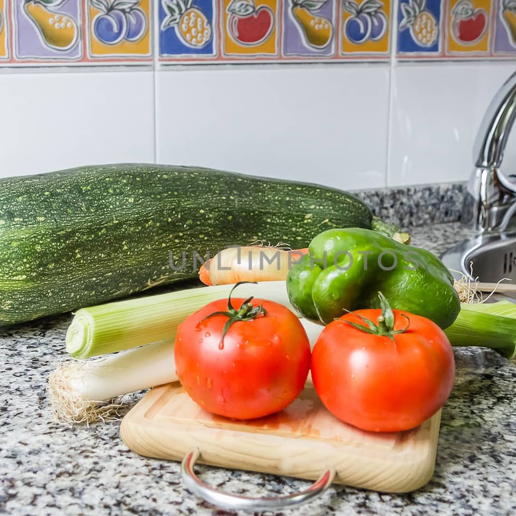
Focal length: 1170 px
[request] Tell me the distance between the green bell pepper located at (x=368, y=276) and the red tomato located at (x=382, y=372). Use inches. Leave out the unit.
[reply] 3.7
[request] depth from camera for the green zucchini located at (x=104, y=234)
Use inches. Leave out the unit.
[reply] 35.1
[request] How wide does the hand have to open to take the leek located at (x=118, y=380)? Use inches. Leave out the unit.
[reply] 1.2
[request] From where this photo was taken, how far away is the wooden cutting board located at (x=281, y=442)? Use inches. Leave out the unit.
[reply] 26.2
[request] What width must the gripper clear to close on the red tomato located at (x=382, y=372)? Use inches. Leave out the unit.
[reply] 3.1
